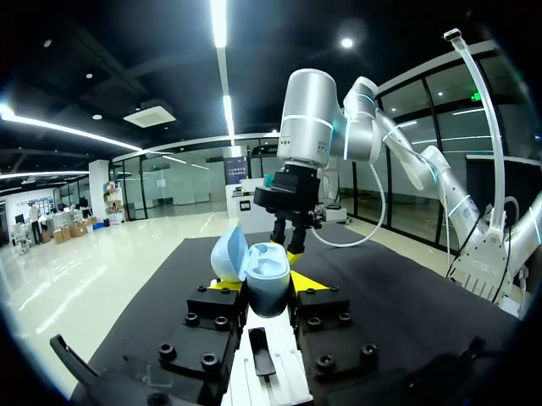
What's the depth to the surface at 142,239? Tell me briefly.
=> Somewhere near 9 ft.
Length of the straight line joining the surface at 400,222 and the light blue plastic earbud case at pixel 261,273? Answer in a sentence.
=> That's roughly 10 ft.
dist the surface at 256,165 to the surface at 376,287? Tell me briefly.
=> approx 16 ft
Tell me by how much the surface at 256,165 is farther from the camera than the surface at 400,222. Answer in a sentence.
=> The surface at 256,165 sits 9 ft further back.
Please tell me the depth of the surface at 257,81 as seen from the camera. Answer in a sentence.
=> It's 9 ft away.
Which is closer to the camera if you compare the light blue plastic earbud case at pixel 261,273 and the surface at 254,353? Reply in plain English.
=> The light blue plastic earbud case at pixel 261,273, by the look of it.
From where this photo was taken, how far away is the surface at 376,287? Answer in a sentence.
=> The depth is 1 ft.
